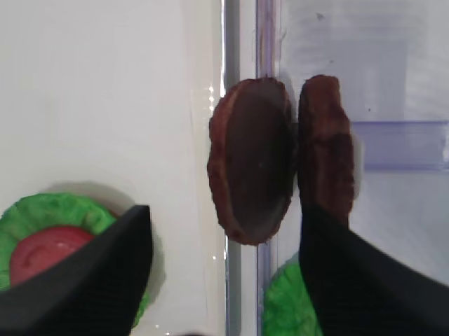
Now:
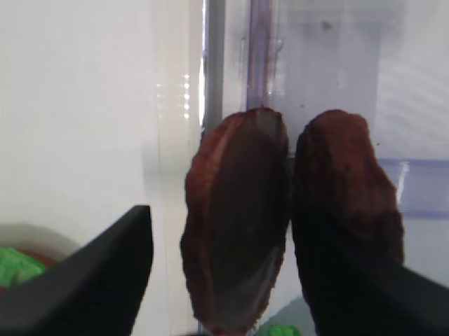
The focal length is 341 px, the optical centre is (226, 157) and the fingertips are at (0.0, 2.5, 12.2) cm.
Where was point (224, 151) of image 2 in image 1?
[235, 100]
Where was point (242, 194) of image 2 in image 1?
[250, 135]
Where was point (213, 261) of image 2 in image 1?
[229, 176]
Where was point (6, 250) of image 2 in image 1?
[78, 198]
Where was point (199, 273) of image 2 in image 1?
[220, 184]
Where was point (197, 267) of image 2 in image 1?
[218, 179]
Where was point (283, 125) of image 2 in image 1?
[286, 93]
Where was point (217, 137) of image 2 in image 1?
[231, 92]
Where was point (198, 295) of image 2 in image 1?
[220, 203]
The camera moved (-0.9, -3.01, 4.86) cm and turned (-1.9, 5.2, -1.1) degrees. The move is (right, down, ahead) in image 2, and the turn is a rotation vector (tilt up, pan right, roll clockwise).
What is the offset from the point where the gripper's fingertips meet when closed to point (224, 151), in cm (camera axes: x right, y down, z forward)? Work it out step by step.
In image 1: (235, 100)
Lens distortion: small
Without the rotation = (235, 100) rotated by (1.9, -5.2, 1.1) degrees = (205, 88)
Disparity in y = 88 - 151 = -63 px
Pixels from centre = 88 - 157 = -69 px
Depth = (focal length · move down - pixels from centre · move ahead) / disparity = (341 · (-3.01) - (-69) · 4.86) / (-63) = (-1026.41 - (-335.34)) / (-63) = -691.07 / (-63) = 11.0 cm
Right of the camera = (x - centre x) · depth / focal length = (224 - 226) · 11.0 / 341 = -0.1 cm
Down from the camera = (y - centre y) · depth / focal length = (151 - 157) · 11.0 / 341 = -0.2 cm
From the fingertips = (right, down, depth) - fingertips = (-0.1, -0.2, 11.0) - (0.0, 2.5, 12.2) = (-0.1, -2.7, -1.2) cm
Between the fingers? no
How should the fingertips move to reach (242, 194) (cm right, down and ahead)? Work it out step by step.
In image 1: (250, 135)
Lens distortion: small
Without the rotation = (250, 135) rotated by (1.9, -5.2, 1.1) degrees = (220, 124)
Disparity in y = 124 - 194 = -70 px
Pixels from centre = 124 - 157 = -33 px
Depth = (focal length · move down - pixels from centre · move ahead) / disparity = (341 · (-3.01) - (-33) · 4.86) / (-70) = (-1026.41 - (-160.38)) / (-70) = -866.03 / (-70) = 12.4 cm
Right of the camera = (x - centre x) · depth / focal length = (242 - 226) · 12.4 / 341 = 0.6 cm
Down from the camera = (y - centre y) · depth / focal length = (194 - 157) · 12.4 / 341 = 1.3 cm
From the fingertips = (right, down, depth) - fingertips = (0.6, 1.3, 12.4) - (0.0, 2.5, 12.2) = (0.6, -1.2, 0.2) cm
Between the fingers? maybe
